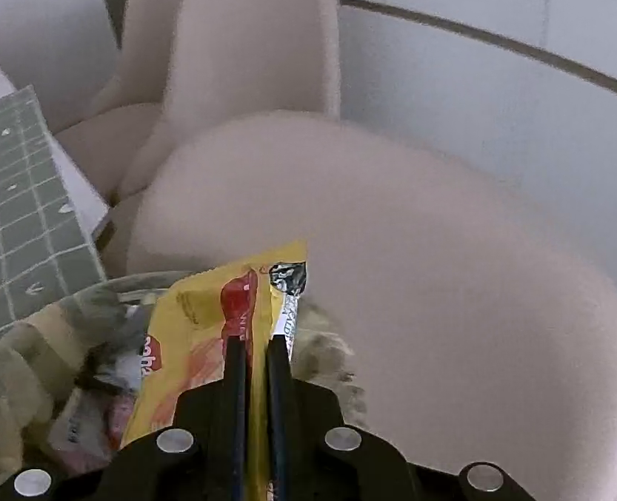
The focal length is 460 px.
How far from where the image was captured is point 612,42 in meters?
0.51

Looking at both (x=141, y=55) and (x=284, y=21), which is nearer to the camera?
(x=284, y=21)

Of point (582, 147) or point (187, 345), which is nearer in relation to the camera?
point (187, 345)

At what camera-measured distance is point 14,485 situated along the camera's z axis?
57mm

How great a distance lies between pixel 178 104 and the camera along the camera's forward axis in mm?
962

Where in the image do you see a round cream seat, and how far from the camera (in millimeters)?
(436, 295), 220 millimeters

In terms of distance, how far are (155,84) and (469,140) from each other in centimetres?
89.7

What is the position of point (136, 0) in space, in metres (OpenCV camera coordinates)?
(-0.479, -0.728, 1.113)

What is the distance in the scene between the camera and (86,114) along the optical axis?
136.5 centimetres

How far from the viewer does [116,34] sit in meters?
2.00

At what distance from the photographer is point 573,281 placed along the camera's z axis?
0.18m

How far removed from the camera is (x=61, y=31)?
1856 mm

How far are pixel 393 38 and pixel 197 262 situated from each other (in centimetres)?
72.2

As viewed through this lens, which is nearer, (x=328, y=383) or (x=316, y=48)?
(x=328, y=383)

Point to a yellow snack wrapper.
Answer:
(192, 332)

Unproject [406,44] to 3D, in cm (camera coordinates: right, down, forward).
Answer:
(20.0, -39.9, 81.8)

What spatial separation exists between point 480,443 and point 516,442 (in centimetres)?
2.0

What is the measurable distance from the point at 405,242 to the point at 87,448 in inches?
8.21

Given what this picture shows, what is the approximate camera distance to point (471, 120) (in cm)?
80.8
